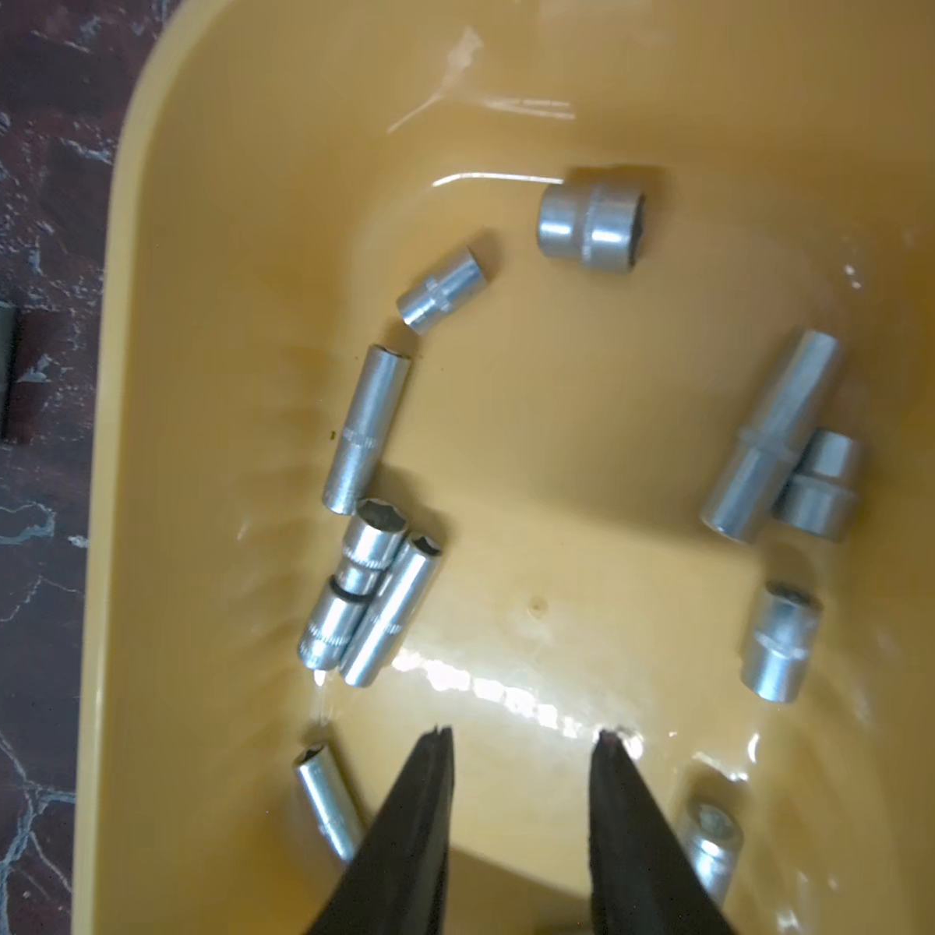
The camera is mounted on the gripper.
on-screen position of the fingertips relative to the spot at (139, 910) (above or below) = above
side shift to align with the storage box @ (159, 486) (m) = 0.08 left
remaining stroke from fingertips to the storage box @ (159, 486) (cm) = 3
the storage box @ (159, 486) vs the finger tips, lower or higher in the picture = higher
